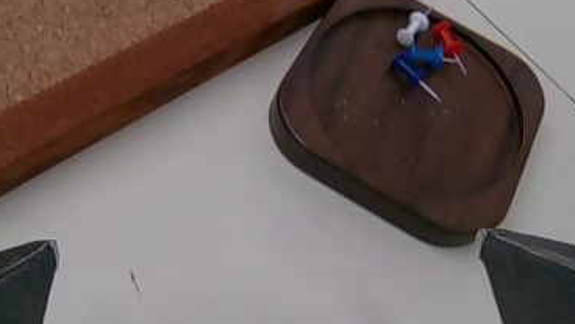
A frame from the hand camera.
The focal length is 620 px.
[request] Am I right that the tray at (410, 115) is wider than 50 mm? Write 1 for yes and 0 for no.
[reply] 1
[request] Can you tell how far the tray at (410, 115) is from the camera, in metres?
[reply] 0.215 m
